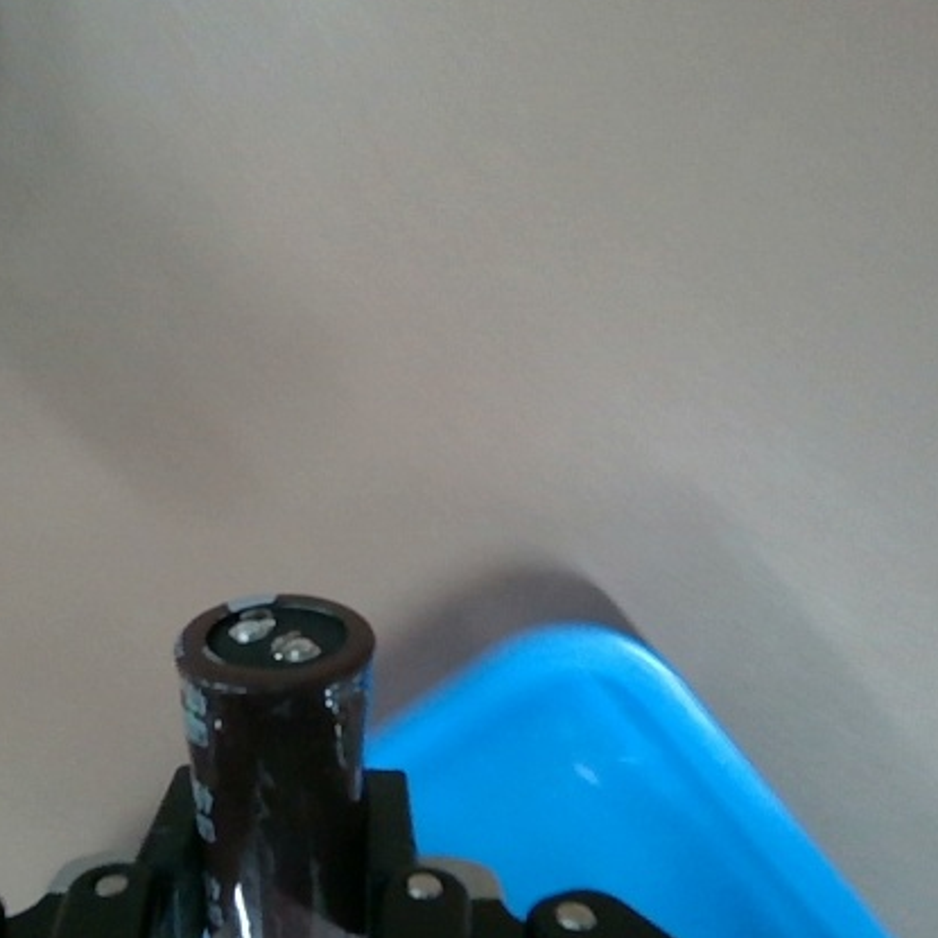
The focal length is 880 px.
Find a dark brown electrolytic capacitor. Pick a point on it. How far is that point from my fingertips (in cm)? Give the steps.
Where the fingertips would meet: at (289, 849), depth ≈ 16.4 cm
Dark brown electrolytic capacitor: at (276, 801), depth ≈ 12.5 cm
Forward = object depth - fingertip depth = 12.5 - 16.4 = -3.9 cm
Right of the fingertips ≈ 0.1 cm
Down from the fingertips ≈ -2.2 cm
Total distance = √(forward² + right² + down²) = √((-3.9)² + 0.1² + (-2.2)²) = 4.5 cm
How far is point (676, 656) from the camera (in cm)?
29.0
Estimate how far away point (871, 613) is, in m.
0.28
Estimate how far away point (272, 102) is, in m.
0.26
